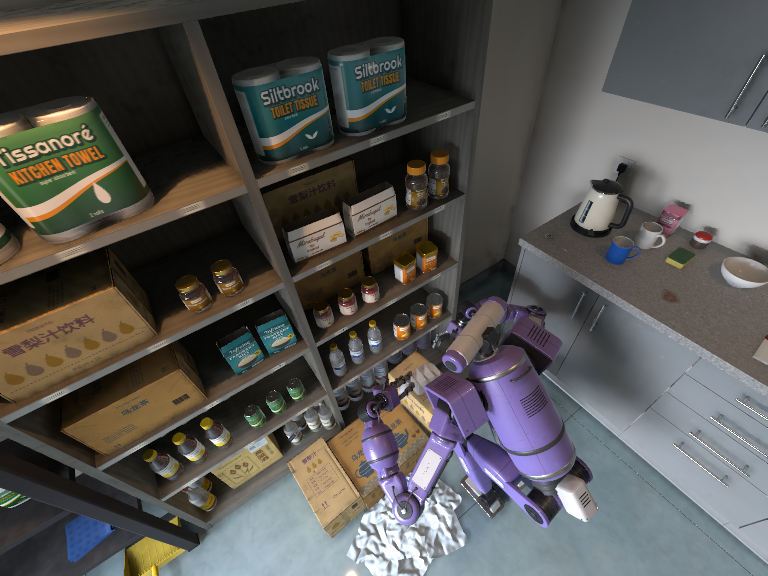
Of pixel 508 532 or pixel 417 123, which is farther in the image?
pixel 508 532

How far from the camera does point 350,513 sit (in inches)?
64.46

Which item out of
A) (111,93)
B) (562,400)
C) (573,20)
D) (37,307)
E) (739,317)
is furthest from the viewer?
(562,400)

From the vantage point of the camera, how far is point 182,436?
1.34m

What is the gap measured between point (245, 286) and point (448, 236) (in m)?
0.92

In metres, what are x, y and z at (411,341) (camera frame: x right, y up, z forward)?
(0.141, -0.275, 1.820)

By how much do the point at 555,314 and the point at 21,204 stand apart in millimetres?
1921

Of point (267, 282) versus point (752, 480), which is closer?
point (267, 282)

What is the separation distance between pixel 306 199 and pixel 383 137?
0.34 metres

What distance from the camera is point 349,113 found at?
961 mm

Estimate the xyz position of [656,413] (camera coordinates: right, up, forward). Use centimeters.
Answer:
(118.7, -54.6, 154.1)

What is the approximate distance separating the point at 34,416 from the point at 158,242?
591mm

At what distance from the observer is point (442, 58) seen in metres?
1.17

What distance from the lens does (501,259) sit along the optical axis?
276.7cm

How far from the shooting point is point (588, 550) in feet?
5.16

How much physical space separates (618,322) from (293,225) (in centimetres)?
137.1

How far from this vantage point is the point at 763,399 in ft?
3.82

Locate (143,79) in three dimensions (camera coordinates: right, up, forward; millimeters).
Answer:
(-644, 558, 947)

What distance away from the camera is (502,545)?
5.269 ft

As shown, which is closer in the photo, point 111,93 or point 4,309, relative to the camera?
point 4,309

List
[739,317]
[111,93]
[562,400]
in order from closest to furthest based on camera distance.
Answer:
[111,93] → [739,317] → [562,400]

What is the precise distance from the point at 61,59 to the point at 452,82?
41.86 inches

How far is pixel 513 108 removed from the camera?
1.86 metres
